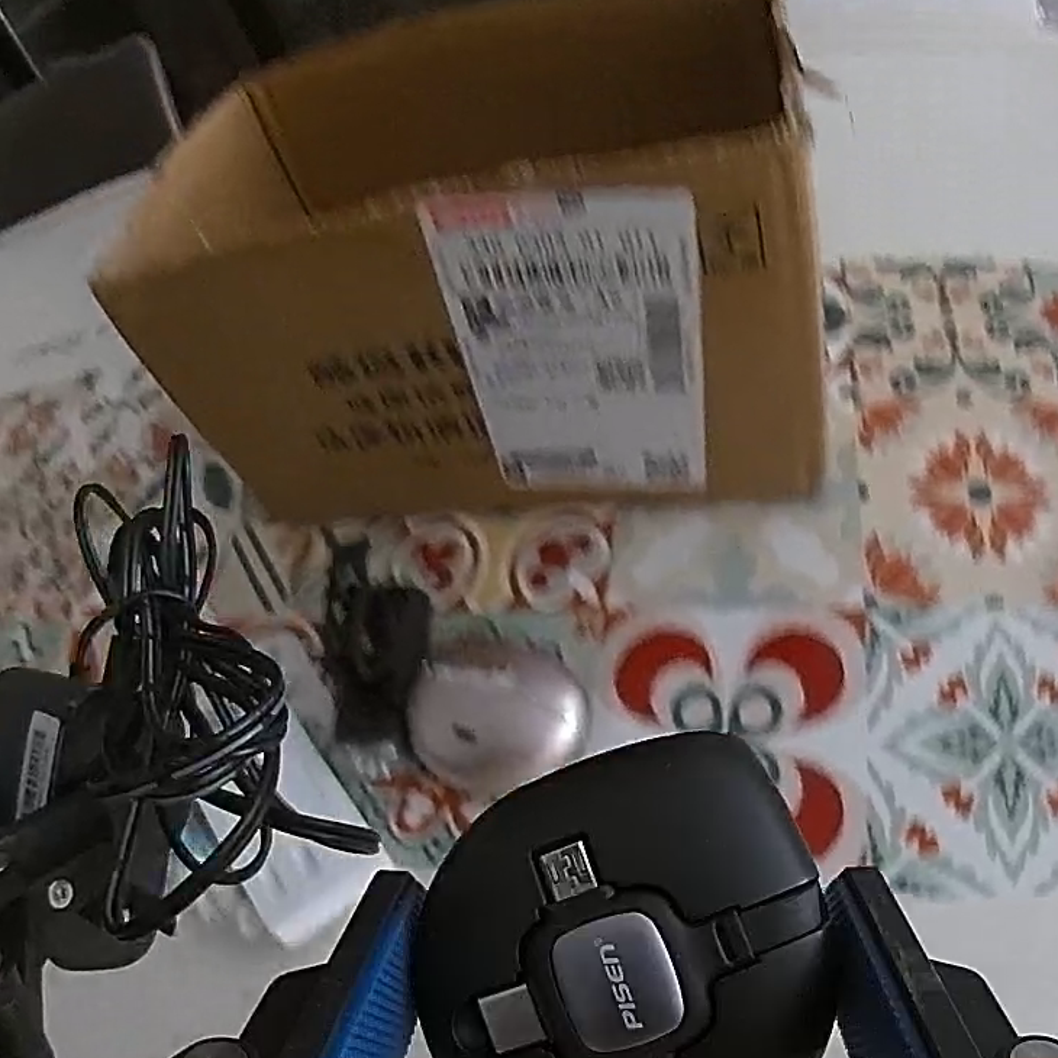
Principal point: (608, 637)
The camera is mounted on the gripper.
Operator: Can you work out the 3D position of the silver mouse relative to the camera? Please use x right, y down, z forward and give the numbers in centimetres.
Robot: (-4.0, 1.6, 27.3)
